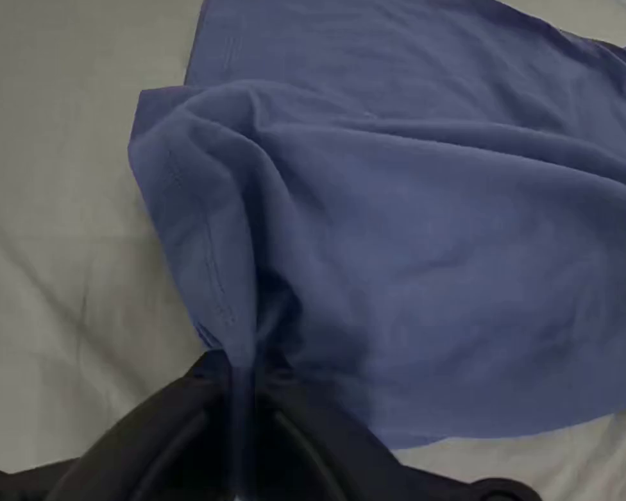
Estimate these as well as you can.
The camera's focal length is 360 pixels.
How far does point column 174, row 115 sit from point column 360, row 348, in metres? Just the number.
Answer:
0.112
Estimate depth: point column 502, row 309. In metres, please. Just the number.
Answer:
0.140
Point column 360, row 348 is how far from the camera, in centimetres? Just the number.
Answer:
12.6
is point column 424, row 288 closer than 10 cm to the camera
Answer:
no
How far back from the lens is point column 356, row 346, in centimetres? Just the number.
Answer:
12.6
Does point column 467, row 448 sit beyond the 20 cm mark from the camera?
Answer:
no
